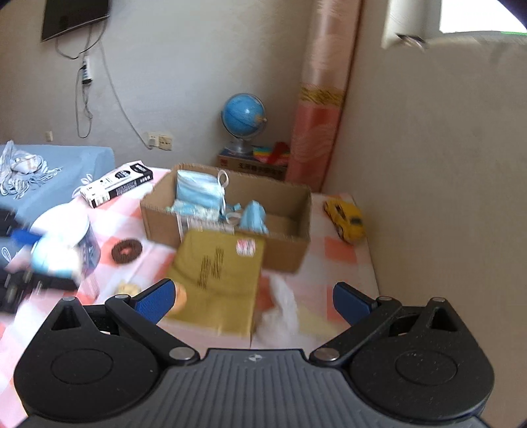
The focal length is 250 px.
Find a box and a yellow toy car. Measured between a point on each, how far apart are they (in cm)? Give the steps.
Box: at (132, 174), depth ≈ 46.4 cm
Yellow toy car: at (346, 217), depth ≈ 40.2 cm
Offset in the image plane ≈ 42.7 cm
Depth offset = 46.4 - 40.2 = 6.2 cm
Distance = √(offset in the image plane² + depth offset²) = √(42.7² + 6.2²) = 43.1 cm
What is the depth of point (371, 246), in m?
0.389
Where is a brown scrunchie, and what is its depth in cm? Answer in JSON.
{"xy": [127, 250], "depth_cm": 31.2}
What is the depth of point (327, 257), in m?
0.366
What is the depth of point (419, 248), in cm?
24.8
